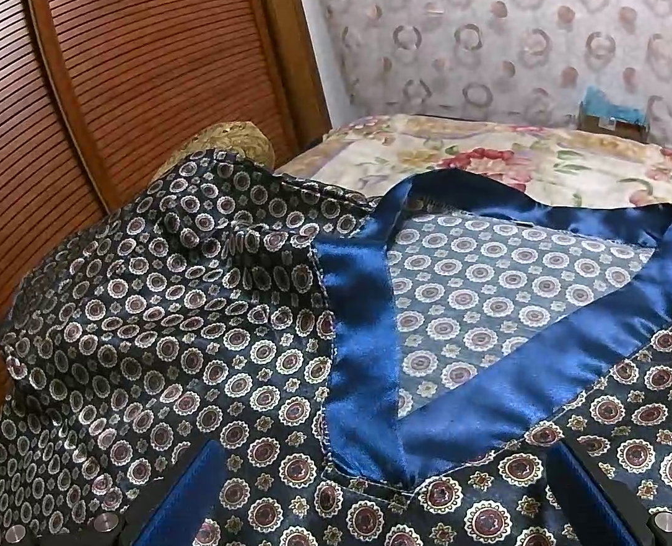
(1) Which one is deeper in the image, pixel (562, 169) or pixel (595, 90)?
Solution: Pixel (595, 90).
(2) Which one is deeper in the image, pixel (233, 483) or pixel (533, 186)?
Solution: Pixel (533, 186).
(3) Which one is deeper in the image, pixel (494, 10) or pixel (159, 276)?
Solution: Pixel (494, 10).
